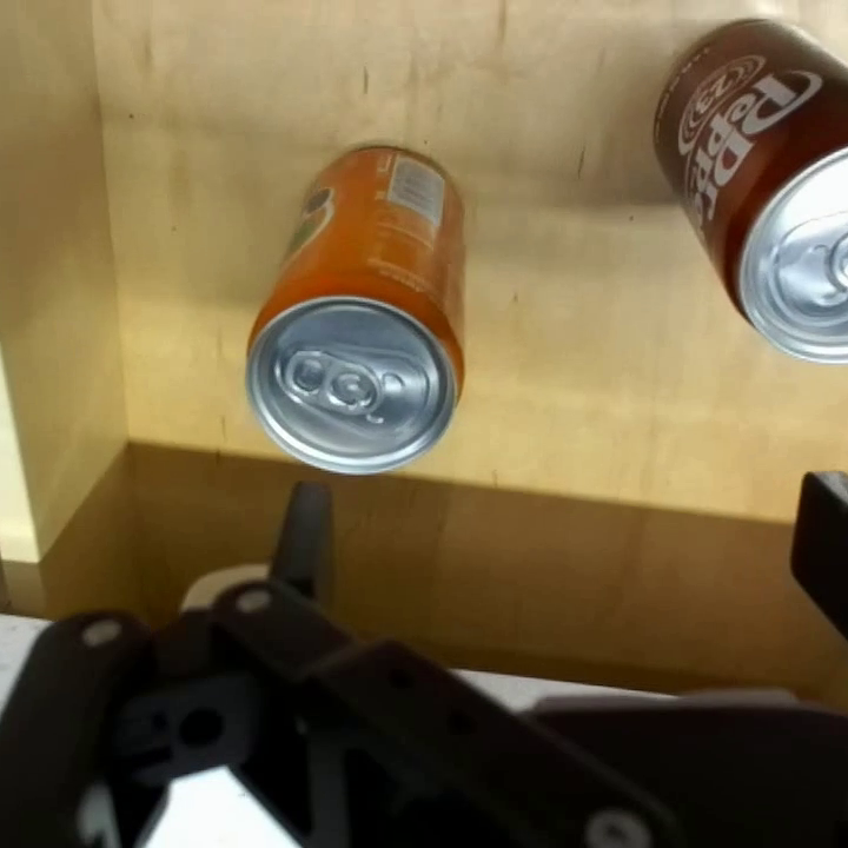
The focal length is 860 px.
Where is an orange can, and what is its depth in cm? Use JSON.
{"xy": [396, 246], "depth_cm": 22.3}
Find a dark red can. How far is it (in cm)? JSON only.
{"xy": [772, 130], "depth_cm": 19.5}
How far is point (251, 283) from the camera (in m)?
0.323
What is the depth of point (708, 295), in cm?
30.8
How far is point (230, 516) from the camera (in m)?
0.383
